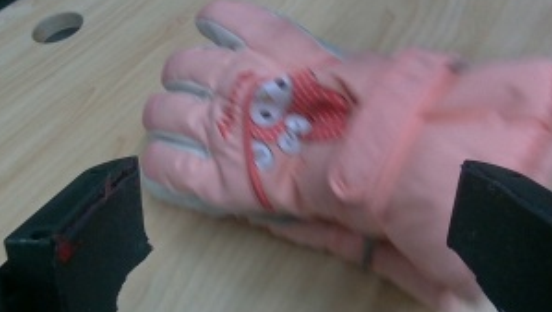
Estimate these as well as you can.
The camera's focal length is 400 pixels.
For this image, determine the depth of the point at [24, 161]. Report lengths in mm. Tell me briefly.
Looks like 276mm.
Give the depth of the glove located at [312, 132] relative to the camera. Report lengths in mm. Tell me briefly.
Close to 181mm.
The point at [30, 264] or the point at [132, 209], which one's closer? Answer in a sentence.
The closer one is the point at [30, 264].
The point at [202, 157]: how much farther than the point at [438, 216] in mm? Tell me briefly.
Roughly 49mm.
From the camera, how far is the point at [0, 246] in mm? Answer in a sentence.
It's 235mm away.
